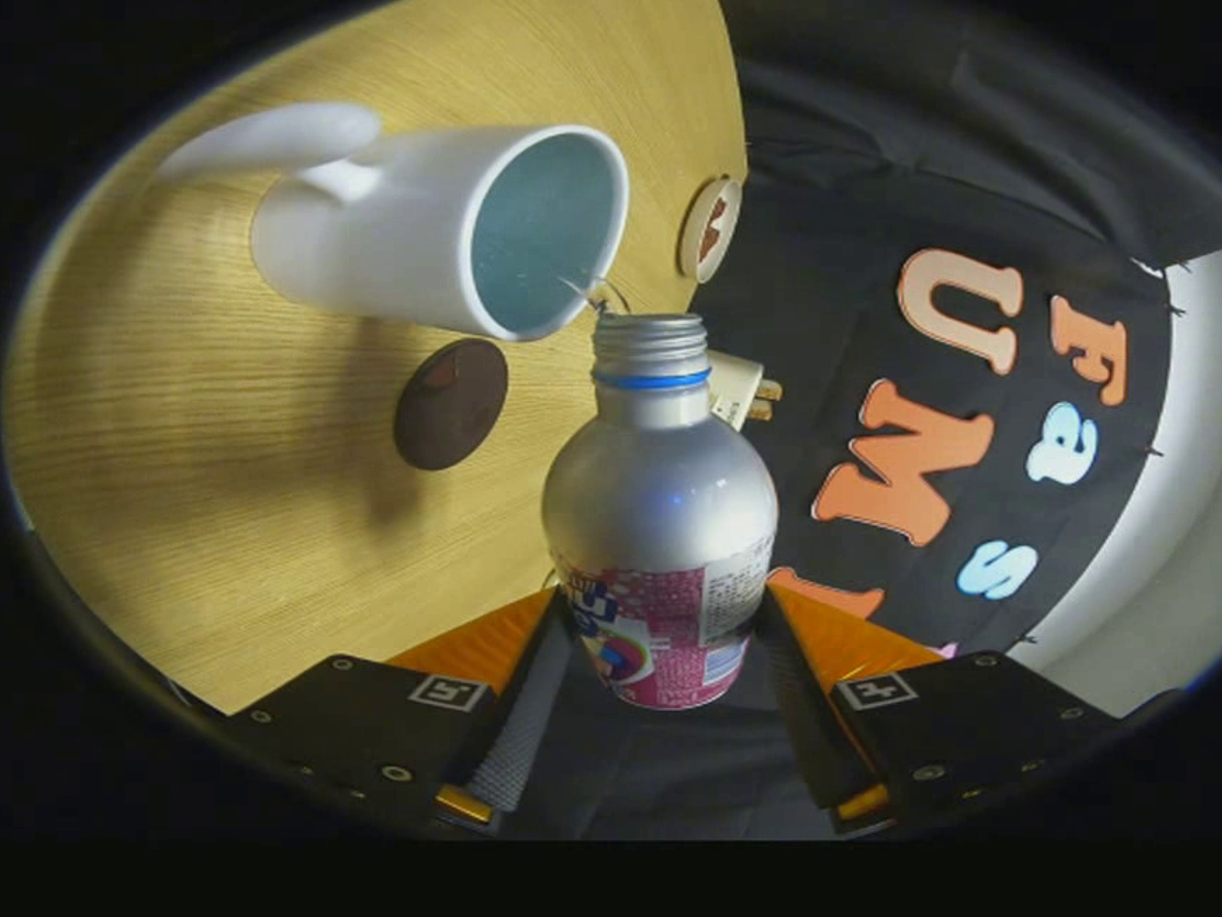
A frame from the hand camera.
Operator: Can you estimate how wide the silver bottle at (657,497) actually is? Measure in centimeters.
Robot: 6.3 centimeters
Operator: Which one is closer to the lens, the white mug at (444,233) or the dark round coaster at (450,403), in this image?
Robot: The white mug
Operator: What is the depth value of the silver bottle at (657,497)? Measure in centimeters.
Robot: 10.4 centimeters
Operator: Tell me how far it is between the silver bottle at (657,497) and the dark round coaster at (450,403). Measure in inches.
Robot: 8.0 inches
